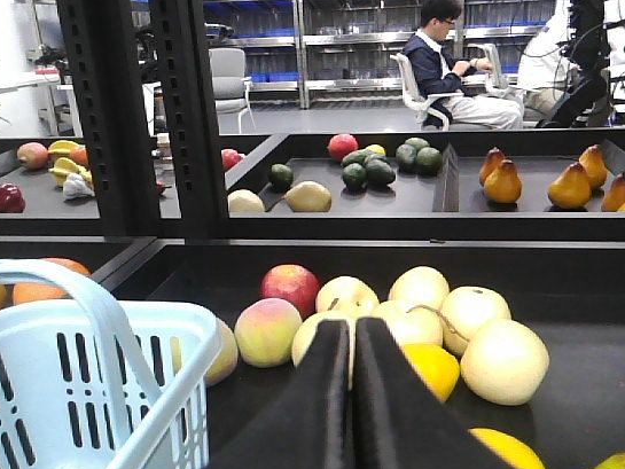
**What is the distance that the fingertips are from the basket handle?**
21.3 cm.

